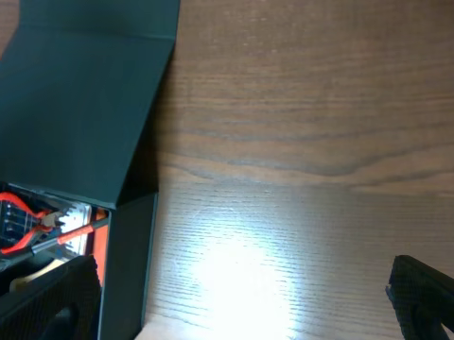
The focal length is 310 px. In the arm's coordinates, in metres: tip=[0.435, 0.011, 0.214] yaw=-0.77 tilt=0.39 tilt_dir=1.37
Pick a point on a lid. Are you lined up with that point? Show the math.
Lid: pixel (47, 138)
Where the gripper would land: (289, 181)
Gap right in the picture ≈ -0.224 m
Gap up in the picture ≈ 0.042 m
Picture right, in the arm's axes = (cos(yaw), sin(yaw)) = (cos(-0.77), sin(-0.77)) = (0.718, -0.696)
Picture up, in the arm's axes = (-sin(yaw), cos(yaw)) = (0.696, 0.718)
Move = gap right × picture right + gap up × picture up = -0.224 × (0.718, -0.696) + 0.042 × (0.696, 0.718) = (-0.132, 0.186) m
Target = tip + move = (0.435, 0.011) + (-0.132, 0.186) = (0.303, 0.197) m
Distance to move = √((-0.132)² + 0.186²) = 0.228 m
Lined up (within 0.02 m)? 0.228 ≥ 0.02, so no
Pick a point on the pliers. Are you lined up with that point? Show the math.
Pliers: pixel (49, 217)
Where the gripper would land: (289, 181)
Gap right in the picture ≈ -0.265 m
Gap up in the picture ≈ -0.049 m
Picture right, in the arm's axes = (cos(yaw), sin(yaw)) = (cos(-0.77), sin(-0.77)) = (0.718, -0.696)
Picture up, in the arm's axes = (-sin(yaw), cos(yaw)) = (0.696, 0.718)
Move = gap right × picture right + gap up × picture up = -0.265 × (0.718, -0.696) + (-0.049) × (0.696, 0.718) = (-0.224, 0.149) m
Target = tip + move = (0.435, 0.011) + (-0.224, 0.149) = (0.211, 0.160) m
Distance to move = √((-0.224)² + 0.149²) = 0.269 m
Lined up (within 0.02 m)? 0.269 ≥ 0.02, so no
